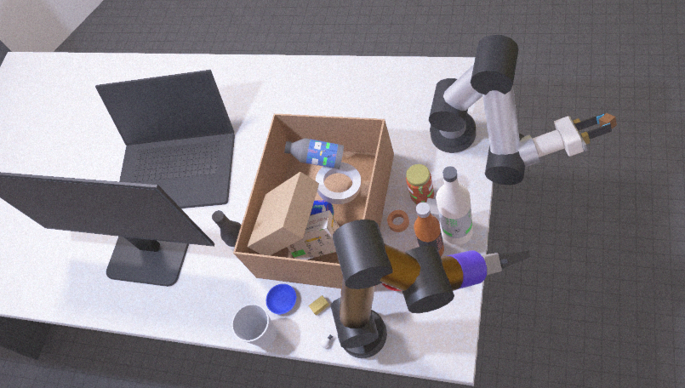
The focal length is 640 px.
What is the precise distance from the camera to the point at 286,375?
7.555 feet

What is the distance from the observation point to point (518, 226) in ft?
7.806

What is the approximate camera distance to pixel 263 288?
1653 millimetres

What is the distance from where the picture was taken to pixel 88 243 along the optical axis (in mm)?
1833

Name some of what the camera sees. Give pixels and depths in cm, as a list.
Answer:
- box (283, 215): 145.9 cm
- block (318, 305): 157.8 cm
- laptop (174, 135): 191.6 cm
- bowl (281, 299): 162.4 cm

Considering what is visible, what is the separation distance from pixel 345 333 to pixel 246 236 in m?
0.365

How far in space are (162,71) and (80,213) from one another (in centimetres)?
68.7

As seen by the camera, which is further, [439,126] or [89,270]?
[89,270]

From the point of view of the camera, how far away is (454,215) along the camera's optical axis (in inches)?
57.12

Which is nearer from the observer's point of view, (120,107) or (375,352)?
(375,352)

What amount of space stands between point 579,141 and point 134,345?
71.63 inches

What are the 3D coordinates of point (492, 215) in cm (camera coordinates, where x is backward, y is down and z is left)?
(-242.2, 8.2, -56.6)

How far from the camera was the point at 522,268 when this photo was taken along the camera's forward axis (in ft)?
7.555

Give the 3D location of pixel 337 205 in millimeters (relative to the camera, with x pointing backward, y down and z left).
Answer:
(-1716, 31, 14)

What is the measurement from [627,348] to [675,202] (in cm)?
57.3

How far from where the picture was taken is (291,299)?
1.617 metres

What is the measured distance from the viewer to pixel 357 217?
1.687 metres

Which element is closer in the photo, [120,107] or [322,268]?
[322,268]
